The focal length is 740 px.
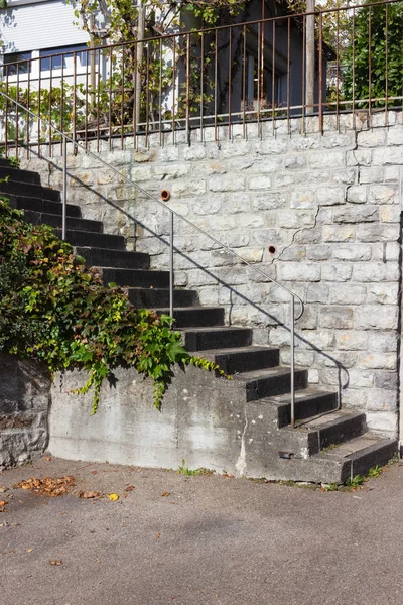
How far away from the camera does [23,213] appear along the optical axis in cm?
719

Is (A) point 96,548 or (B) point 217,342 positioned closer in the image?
(A) point 96,548

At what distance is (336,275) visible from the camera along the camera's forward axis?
23.5ft

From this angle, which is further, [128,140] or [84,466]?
[128,140]

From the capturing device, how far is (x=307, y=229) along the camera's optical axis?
7301 millimetres

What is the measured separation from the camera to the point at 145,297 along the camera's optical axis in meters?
7.18

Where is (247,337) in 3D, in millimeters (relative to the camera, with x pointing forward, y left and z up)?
(7512, -468, -355)

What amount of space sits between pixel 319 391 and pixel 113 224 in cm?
308

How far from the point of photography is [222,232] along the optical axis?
7766mm

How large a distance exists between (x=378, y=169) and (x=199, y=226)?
197 centimetres

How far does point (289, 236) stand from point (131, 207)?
1.95 metres

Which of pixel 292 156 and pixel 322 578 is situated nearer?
pixel 322 578

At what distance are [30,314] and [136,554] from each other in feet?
8.51

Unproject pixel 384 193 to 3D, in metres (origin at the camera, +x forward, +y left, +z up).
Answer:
(6.95, -1.73, 1.03)

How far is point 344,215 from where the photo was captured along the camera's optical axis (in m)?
7.12

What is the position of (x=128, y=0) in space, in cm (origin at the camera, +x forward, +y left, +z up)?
(1036, 103, 425)

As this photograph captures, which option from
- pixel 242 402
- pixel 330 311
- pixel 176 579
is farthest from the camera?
pixel 330 311

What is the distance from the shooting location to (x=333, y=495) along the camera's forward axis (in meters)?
5.52

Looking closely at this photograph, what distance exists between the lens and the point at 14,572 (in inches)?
165

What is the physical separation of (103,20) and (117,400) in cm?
707

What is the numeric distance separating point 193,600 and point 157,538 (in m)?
0.93

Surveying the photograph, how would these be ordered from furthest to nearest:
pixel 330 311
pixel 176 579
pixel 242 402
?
pixel 330 311, pixel 242 402, pixel 176 579

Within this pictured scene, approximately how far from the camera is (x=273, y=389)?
6.55 meters
